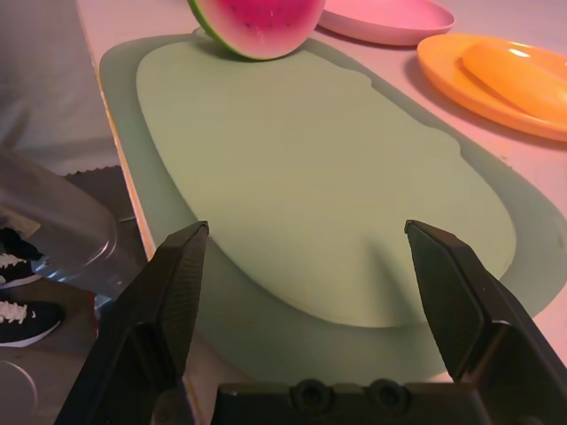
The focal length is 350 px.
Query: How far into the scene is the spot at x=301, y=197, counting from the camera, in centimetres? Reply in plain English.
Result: The spot at x=301, y=197 appears at a camera distance of 19.0 centimetres.
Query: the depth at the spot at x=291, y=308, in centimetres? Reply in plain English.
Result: The spot at x=291, y=308 lies at roughly 14.3 centimetres from the camera.
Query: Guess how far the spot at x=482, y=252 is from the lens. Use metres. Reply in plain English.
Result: The spot at x=482, y=252 has a depth from the camera of 0.180 metres.
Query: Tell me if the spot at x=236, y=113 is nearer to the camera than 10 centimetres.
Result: no
